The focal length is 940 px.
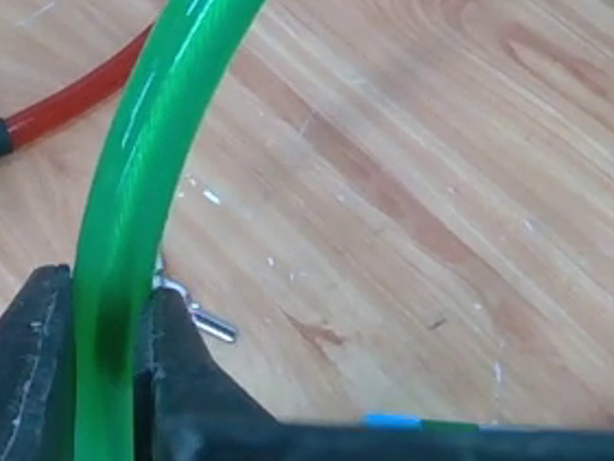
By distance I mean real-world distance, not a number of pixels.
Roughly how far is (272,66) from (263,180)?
5.7 cm

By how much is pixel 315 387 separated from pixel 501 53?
0.170 metres

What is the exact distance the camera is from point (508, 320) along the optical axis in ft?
1.254

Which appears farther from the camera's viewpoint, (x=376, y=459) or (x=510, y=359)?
(x=510, y=359)

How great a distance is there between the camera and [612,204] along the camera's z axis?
0.401m

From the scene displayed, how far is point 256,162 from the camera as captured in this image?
1.334 feet

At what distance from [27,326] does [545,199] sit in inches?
12.48

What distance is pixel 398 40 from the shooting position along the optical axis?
0.431 m

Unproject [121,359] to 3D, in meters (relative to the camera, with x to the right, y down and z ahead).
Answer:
(-0.021, 0.014, 0.103)

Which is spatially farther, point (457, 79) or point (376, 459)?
point (457, 79)

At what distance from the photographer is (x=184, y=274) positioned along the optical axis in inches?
15.25

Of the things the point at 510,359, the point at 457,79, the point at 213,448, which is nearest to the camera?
the point at 213,448

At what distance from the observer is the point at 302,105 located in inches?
16.44

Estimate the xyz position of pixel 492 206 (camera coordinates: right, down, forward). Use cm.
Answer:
(7.3, -1.0, 40.0)

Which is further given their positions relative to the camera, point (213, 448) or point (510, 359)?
point (510, 359)

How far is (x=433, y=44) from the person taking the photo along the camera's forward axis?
0.429 metres

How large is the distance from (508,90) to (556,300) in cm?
9.5

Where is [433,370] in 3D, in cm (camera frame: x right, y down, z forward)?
(4.6, 5.3, 37.4)

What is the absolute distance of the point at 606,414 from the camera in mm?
369

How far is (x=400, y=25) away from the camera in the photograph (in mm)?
433

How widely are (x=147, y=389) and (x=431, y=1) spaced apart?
0.370m

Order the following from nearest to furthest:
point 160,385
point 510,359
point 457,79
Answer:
point 160,385, point 510,359, point 457,79
